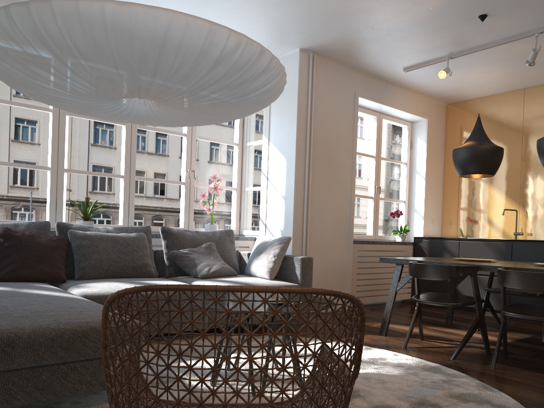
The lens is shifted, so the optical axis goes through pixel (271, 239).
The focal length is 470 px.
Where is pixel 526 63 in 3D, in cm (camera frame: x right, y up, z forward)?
(239, 166, 443)

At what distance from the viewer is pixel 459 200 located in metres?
6.51

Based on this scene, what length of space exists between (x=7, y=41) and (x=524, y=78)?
18.3 feet

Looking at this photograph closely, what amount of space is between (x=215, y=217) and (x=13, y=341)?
52.3 m

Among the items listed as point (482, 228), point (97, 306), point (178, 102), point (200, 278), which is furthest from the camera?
point (482, 228)

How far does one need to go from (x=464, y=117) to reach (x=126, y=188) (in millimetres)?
4622

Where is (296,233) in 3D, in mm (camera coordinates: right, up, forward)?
(260, 62, 4942)

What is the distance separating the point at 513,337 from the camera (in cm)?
423

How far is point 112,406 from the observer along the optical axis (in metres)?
1.20

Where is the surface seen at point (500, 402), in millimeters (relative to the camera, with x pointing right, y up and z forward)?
(1187, -851, 2443)

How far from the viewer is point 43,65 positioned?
74.5 inches

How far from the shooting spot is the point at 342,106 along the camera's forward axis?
533cm

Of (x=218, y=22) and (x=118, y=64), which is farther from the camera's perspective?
(x=218, y=22)

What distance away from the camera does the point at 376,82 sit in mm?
5693

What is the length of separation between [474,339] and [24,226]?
3.80 m

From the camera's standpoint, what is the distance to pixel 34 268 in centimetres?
339

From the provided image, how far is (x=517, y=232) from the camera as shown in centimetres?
576

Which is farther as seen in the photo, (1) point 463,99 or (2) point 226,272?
(1) point 463,99

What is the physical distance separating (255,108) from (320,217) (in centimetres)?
278

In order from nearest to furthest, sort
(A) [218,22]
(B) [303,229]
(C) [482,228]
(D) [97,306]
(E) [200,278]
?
(D) [97,306] < (E) [200,278] < (A) [218,22] < (B) [303,229] < (C) [482,228]

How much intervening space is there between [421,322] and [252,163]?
28.9 meters

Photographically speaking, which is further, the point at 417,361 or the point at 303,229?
the point at 303,229

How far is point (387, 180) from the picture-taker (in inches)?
2031
